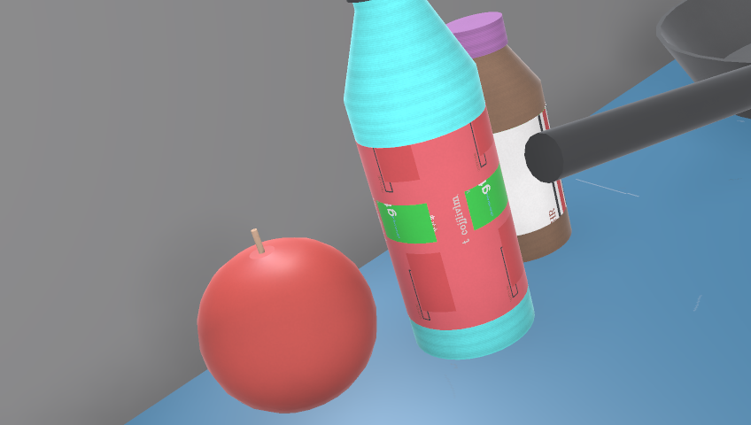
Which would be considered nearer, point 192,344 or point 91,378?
point 91,378

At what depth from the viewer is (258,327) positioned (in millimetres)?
329

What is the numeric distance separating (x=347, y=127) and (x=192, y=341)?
0.13m

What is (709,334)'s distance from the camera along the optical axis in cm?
33.8

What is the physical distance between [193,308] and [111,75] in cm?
11.3

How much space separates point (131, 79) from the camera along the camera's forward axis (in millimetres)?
375

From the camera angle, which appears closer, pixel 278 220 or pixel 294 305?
pixel 294 305

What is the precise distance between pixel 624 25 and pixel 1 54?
0.41 metres

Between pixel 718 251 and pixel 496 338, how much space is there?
0.11 meters

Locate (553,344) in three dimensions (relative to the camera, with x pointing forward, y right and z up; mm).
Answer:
(360, 73, -54)

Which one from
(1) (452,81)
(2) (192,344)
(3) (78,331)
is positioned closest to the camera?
(1) (452,81)

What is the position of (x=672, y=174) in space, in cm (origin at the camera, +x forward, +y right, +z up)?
(47.1, 15.9, 2.0)

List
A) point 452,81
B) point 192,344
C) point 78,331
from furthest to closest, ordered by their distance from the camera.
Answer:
point 192,344, point 78,331, point 452,81

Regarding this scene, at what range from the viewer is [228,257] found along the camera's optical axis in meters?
0.42

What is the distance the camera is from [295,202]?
0.44 m

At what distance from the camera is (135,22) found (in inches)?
14.70

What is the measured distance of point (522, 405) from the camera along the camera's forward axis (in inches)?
12.98

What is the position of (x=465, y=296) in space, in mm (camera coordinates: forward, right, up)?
(355, 36, -34)

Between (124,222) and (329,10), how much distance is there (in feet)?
0.48

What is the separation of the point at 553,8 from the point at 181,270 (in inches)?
11.43

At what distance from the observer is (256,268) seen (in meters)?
0.34

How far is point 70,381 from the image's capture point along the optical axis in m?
0.38
